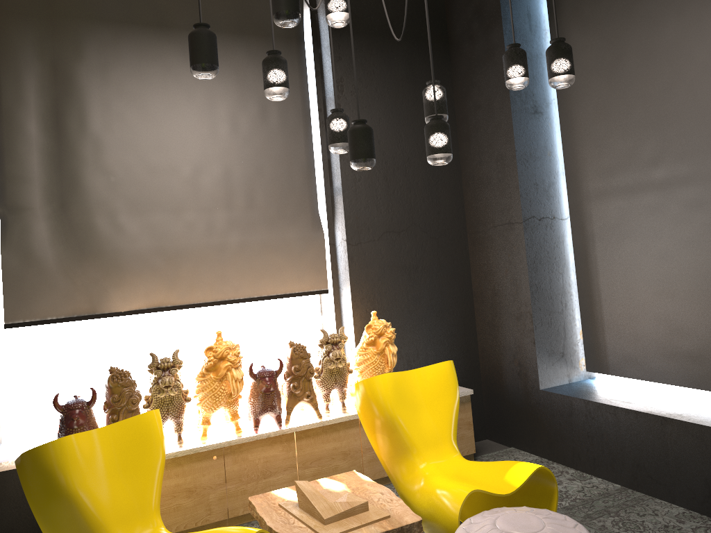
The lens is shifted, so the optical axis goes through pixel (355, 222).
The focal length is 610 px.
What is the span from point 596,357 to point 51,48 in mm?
4334

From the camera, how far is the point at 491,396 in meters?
4.90

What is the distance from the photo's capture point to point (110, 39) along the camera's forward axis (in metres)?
4.19

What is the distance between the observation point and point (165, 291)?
421cm

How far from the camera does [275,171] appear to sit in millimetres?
4636

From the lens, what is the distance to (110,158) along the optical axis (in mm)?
4116

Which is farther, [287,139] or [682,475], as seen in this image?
[287,139]

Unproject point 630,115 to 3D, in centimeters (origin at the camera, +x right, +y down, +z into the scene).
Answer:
(184, -71, 411)

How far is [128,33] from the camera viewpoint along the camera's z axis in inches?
167

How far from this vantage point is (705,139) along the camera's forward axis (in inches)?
144

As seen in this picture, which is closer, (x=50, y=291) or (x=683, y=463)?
(x=683, y=463)

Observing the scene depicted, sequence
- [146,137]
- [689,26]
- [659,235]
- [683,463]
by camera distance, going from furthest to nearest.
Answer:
1. [146,137]
2. [659,235]
3. [689,26]
4. [683,463]

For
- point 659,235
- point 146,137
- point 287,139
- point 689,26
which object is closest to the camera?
point 689,26

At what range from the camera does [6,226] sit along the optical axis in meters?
3.83

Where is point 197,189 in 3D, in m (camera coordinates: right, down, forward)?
(-1.12, -0.23, 4.37)

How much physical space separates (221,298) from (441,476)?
6.57ft

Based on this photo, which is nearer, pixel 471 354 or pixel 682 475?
pixel 682 475

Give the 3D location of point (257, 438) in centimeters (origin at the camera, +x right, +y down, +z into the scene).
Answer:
(-59, 132, 374)

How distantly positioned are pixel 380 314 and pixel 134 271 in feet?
5.89

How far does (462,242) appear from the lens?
505 centimetres

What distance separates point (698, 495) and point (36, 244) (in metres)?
4.14

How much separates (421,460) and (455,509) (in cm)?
54

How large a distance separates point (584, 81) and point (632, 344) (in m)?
1.88
